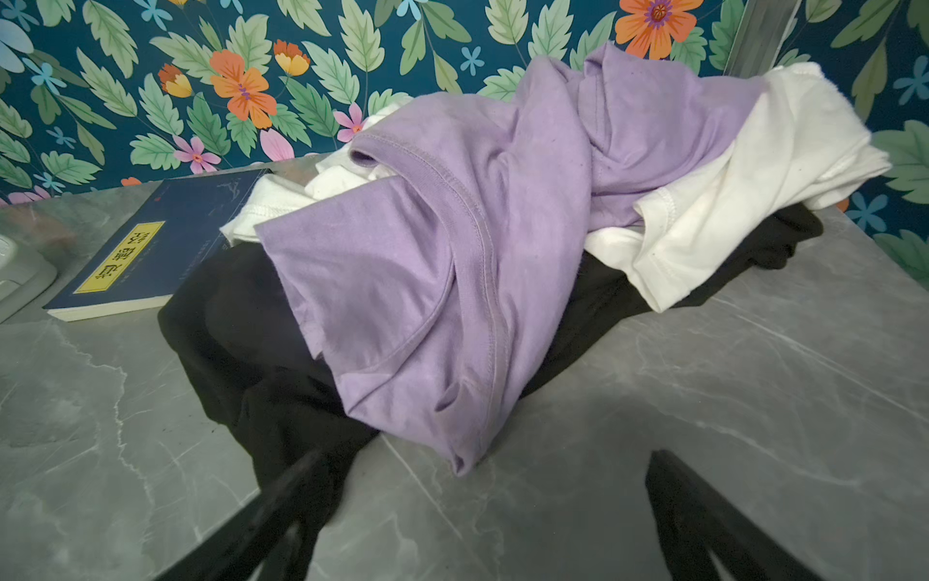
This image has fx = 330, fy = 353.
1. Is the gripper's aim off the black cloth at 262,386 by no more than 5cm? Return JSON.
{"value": false}
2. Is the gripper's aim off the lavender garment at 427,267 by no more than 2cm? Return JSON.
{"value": false}
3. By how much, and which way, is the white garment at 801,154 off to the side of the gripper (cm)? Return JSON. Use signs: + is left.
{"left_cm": -18.7}
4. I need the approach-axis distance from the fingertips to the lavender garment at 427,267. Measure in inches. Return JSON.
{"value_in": 4.3}
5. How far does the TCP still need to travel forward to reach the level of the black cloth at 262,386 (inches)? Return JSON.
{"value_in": 2.5}
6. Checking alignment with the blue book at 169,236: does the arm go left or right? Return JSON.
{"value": "left"}
